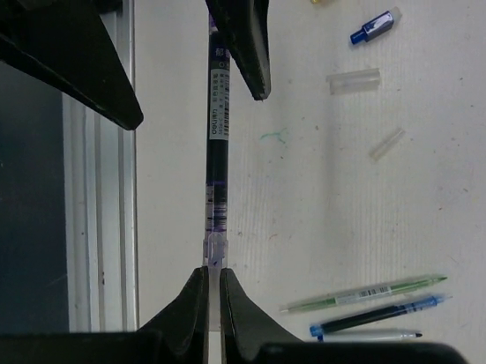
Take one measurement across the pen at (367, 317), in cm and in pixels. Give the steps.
Physical span ≈ 12.1 cm
Edges: (311, 331), (448, 297)
Span in pixels = √((448 - 311)² + (331 - 297)²) = 141 px
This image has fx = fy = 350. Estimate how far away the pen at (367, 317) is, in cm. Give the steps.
Distance from the camera = focal length · physical span / span in pixels = 350 · 12.1 / 141 = 30.0 cm
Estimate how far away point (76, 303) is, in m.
0.401
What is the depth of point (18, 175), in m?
0.414
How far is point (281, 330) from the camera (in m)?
0.079
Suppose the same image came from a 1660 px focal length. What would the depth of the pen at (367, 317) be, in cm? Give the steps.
Distance from the camera = focal length · physical span / span in pixels = 1660 · 12.1 / 141 = 142.5 cm
